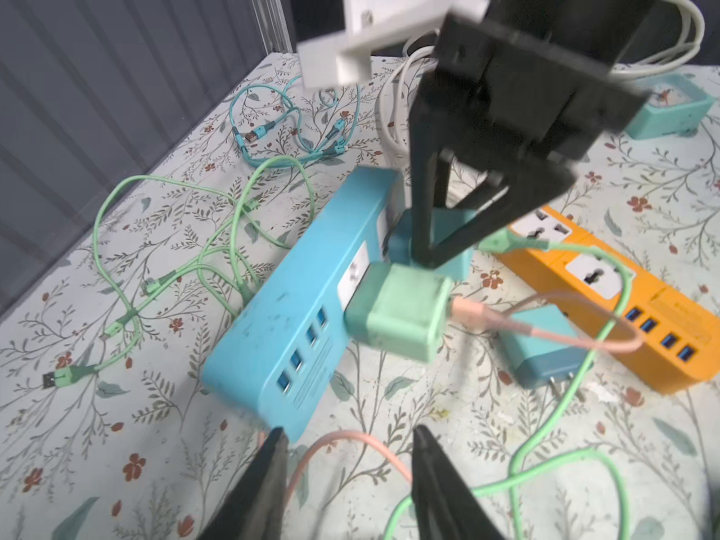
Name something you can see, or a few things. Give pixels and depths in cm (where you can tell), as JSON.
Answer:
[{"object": "blue power strip", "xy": [289, 299], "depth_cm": 13.7}, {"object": "orange power strip", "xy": [663, 327], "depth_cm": 20.5}, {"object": "desk", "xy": [55, 459], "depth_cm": 22.4}, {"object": "pink cable", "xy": [483, 317]}, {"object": "green cables", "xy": [73, 374]}]

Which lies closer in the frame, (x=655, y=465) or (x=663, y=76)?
(x=655, y=465)

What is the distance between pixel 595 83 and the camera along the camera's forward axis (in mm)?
86

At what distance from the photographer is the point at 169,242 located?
336 millimetres

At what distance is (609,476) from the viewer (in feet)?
0.625

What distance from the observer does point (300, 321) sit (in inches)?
5.10

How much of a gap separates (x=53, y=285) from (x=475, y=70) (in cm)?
44.3

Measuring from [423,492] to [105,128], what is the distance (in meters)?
0.520

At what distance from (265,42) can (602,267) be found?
0.682 m

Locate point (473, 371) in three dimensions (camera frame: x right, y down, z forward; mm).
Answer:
(84, 71, 231)

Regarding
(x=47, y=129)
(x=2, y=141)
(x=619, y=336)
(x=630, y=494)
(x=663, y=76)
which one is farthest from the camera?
(x=663, y=76)

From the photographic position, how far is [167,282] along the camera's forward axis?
296 mm

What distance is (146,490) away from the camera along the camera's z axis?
207mm

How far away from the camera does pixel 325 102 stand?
1.508 ft

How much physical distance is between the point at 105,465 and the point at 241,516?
0.247 m

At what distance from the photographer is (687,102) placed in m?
0.323

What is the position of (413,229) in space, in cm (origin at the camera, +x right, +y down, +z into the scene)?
(2.7, -1.9, 15.5)

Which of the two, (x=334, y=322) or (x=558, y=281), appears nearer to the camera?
(x=334, y=322)
